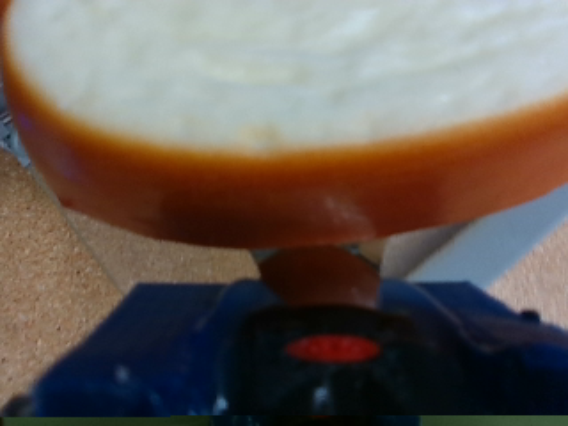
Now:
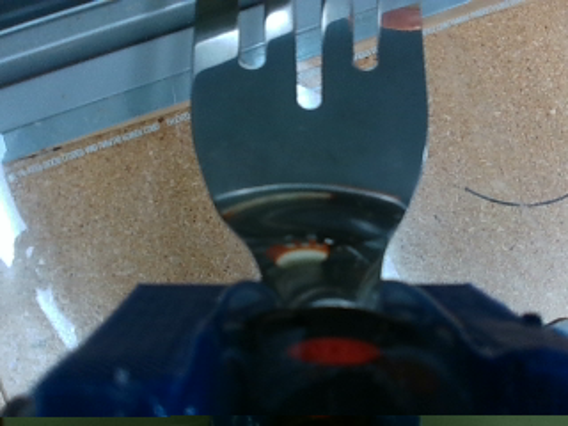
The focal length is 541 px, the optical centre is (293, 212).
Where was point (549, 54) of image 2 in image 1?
out of view
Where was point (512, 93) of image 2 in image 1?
out of view
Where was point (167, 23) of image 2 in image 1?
out of view
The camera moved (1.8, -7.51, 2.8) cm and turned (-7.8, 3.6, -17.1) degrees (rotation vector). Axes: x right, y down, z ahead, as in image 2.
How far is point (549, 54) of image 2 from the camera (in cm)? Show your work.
Match in image 1: out of view, so can't triangulate
Depth ≈ 29.3 cm
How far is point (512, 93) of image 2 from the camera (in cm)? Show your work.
Match in image 1: out of view, so can't triangulate
Depth ≈ 28.7 cm
